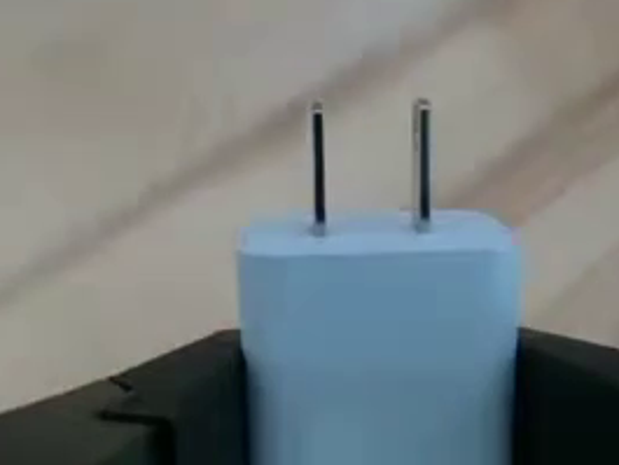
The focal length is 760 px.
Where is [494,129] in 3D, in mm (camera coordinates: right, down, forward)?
(57, -32, 235)

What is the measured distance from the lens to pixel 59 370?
0.193 m

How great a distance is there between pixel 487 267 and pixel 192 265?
0.410ft

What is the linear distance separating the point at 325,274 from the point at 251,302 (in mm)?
10

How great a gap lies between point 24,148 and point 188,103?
0.045 metres

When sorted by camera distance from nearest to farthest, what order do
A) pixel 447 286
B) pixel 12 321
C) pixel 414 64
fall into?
1. pixel 447 286
2. pixel 12 321
3. pixel 414 64

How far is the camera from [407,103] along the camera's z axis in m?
0.228

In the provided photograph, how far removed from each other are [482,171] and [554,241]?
33 mm

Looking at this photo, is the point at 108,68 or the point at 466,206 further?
the point at 466,206

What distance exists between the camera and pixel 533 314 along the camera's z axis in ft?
0.767

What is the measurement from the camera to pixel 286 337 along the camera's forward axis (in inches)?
3.70

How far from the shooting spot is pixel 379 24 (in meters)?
0.227

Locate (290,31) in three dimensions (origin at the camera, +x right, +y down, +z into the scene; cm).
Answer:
(-0.6, -5.8, 21.9)

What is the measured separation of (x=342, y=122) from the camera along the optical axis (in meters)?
0.221

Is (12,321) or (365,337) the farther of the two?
(12,321)

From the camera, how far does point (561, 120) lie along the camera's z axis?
0.243 m

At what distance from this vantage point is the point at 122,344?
0.198 metres

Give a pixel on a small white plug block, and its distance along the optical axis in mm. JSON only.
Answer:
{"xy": [379, 391], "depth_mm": 95}
